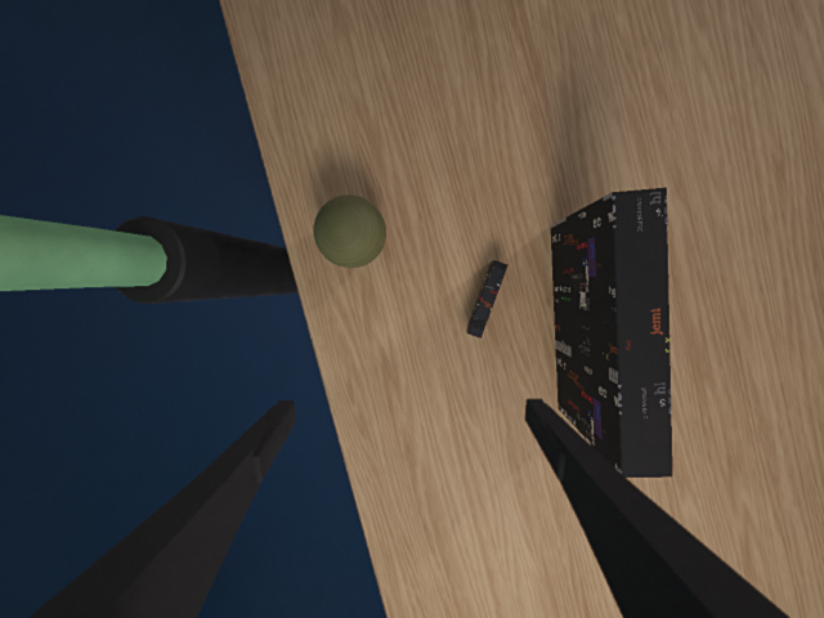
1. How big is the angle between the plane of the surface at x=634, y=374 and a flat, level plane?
0°
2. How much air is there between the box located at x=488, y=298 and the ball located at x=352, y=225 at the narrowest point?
4.0 inches
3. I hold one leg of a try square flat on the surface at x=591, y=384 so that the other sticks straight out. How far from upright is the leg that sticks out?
90°
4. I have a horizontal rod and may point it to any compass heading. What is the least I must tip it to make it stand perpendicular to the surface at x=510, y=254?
90°
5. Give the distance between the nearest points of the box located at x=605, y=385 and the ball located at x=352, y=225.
6.2 inches
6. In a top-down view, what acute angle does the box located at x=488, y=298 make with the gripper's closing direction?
70°
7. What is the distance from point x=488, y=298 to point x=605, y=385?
4.9 inches
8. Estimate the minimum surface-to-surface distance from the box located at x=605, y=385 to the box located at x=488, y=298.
1.8 inches
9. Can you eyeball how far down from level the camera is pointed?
83°
